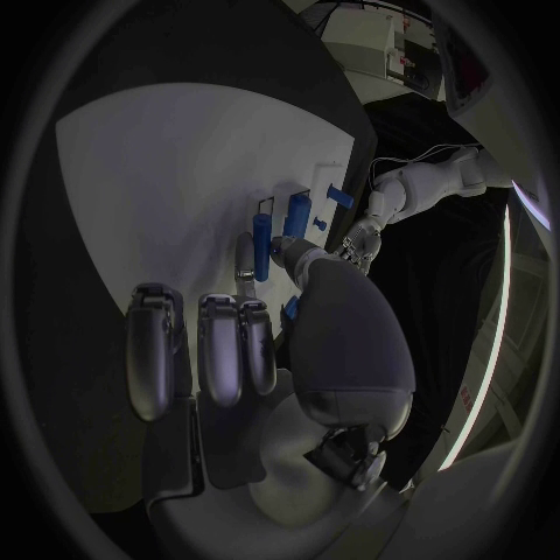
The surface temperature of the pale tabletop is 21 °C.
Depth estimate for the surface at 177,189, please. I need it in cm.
7.9 cm

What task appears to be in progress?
Robotic manipulation of small objects.

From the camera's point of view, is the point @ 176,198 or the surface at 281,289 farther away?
the surface at 281,289

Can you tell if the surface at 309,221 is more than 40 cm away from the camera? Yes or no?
no

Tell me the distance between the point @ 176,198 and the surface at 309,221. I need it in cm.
20.1 cm

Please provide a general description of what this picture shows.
A dim, wide-angle view shows a grey robotic hand reaching over a pale work surface with several blue objects on it, while another robotic arm and hand are visible to the right.

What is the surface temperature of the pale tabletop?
The surface temperature of the pale tabletop is 21 °C.

